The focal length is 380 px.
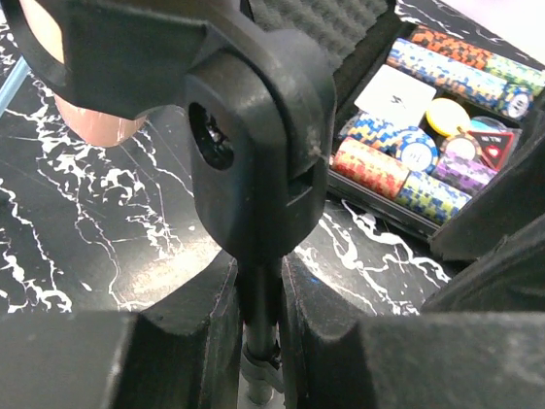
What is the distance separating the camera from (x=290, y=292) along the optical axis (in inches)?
3.62

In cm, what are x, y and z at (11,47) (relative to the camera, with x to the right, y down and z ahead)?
(-33.4, -20.1, 47.3)

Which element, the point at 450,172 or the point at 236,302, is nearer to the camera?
the point at 236,302

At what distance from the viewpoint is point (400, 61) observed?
462 mm

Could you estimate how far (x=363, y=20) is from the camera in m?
0.47

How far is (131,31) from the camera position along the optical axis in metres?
0.06

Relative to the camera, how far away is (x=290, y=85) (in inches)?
2.48

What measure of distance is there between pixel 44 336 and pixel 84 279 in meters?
0.33

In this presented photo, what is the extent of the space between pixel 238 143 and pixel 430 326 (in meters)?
0.04

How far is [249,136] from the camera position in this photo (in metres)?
0.06

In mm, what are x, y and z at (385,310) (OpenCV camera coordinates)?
(97, 92, 330)

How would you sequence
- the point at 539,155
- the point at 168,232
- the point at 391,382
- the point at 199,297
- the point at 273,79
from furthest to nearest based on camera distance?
the point at 168,232 > the point at 539,155 > the point at 199,297 > the point at 273,79 > the point at 391,382

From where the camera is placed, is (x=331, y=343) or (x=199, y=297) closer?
(x=331, y=343)

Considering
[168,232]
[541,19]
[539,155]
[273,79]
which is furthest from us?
[541,19]

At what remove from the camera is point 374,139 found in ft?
1.26

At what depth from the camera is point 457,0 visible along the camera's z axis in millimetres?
609

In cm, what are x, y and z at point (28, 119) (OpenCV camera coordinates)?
(-27.0, -9.4, 41.2)

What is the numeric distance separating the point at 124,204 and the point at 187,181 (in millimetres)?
65

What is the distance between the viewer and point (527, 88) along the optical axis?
445mm

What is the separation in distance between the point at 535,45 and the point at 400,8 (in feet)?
0.66

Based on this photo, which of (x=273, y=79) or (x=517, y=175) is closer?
(x=273, y=79)

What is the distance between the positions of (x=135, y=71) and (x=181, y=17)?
1.3 cm

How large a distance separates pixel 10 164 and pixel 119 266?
0.17 metres
